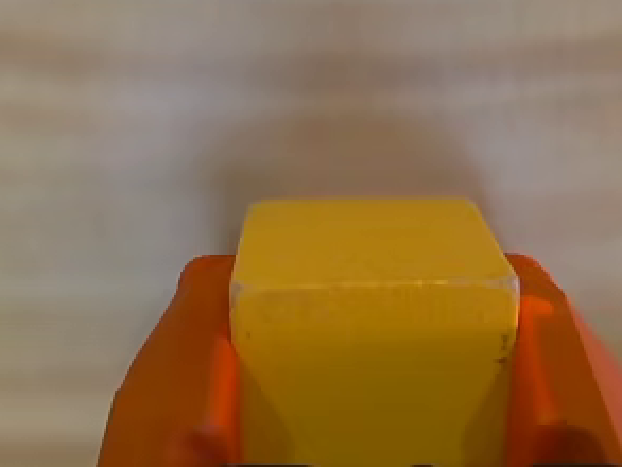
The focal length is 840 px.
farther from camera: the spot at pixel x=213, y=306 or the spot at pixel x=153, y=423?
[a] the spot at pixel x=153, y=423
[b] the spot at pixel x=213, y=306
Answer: [b] the spot at pixel x=213, y=306
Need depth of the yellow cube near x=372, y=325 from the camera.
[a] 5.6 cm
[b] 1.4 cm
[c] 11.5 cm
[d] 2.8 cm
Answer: [c] 11.5 cm
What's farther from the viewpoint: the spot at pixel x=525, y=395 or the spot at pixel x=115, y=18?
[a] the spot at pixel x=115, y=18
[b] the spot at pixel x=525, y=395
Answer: [a] the spot at pixel x=115, y=18
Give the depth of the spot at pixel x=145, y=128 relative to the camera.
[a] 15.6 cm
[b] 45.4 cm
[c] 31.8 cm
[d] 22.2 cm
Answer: [a] 15.6 cm
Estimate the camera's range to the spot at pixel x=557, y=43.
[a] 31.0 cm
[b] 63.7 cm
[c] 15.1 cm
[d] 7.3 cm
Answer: [c] 15.1 cm
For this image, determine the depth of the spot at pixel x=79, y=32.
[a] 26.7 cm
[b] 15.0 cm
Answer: [b] 15.0 cm
